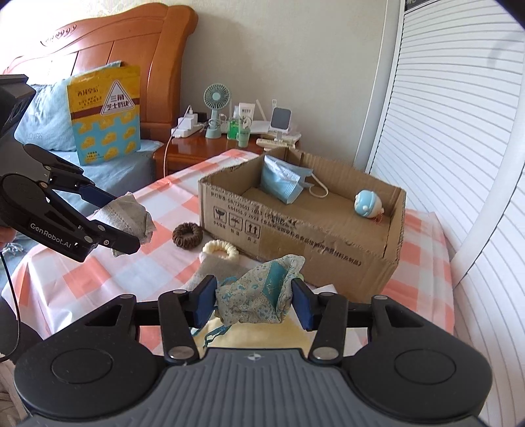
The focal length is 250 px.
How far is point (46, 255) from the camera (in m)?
0.260
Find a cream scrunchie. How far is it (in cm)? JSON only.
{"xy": [212, 246], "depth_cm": 31.3}
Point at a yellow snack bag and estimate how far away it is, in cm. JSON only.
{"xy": [104, 98], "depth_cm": 59.4}
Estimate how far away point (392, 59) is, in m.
0.718
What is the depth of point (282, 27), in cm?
76.1
